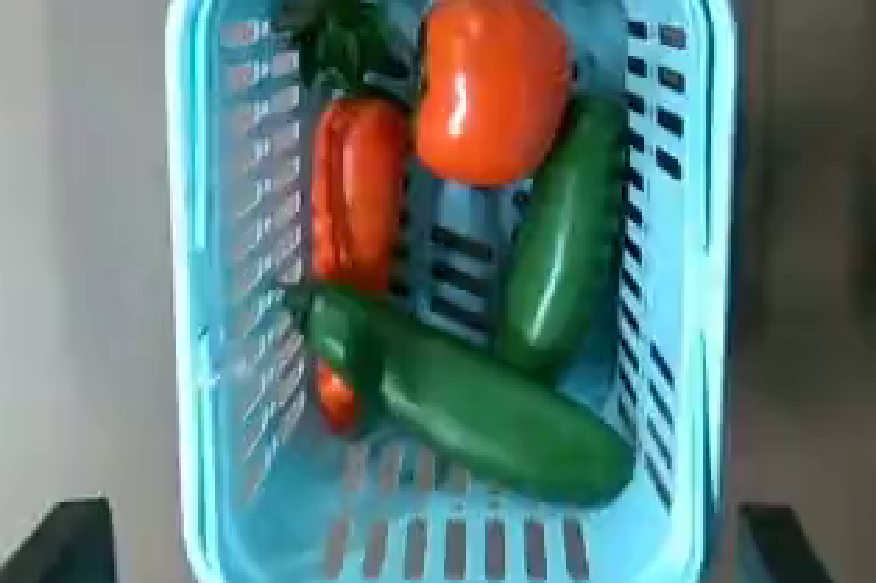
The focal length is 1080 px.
Along its longest axis, how long is the cucumber at [503, 425]? -> About 16.6 centimetres.
From this photo, how wide is the cucumber at [503, 425]? -> About 4.6 centimetres.
what depth is the tomato at [497, 48] at -> About 45.4 centimetres.
From the camera, how far is the cucumber at [503, 425]? -> About 47.1 centimetres.
What's the camera's distance to the basket at [336, 545]? -> About 45.1 centimetres.
